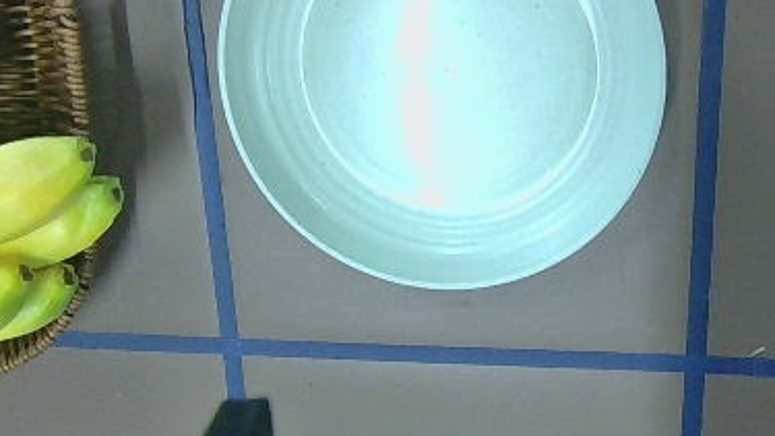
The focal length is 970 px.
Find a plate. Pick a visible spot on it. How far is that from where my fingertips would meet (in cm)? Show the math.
Where the fingertips would meet: pixel (563, 413), depth: about 15.9 cm
Plate: pixel (443, 48), depth: about 43.5 cm
Ahead = object depth - fingertip depth = 43.5 - 15.9 = 27.6 cm
Right of the fingertips: about -3.4 cm
Down from the fingertips: about -9.7 cm
Straight-line distance = sqrt(ahead^2 + right^2 + down^2) = sqrt(27.6^2 + (-3.4)^2 + (-9.7)^2) = 29.5 cm
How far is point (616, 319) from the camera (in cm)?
47.3
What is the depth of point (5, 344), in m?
0.480
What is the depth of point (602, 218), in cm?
44.0
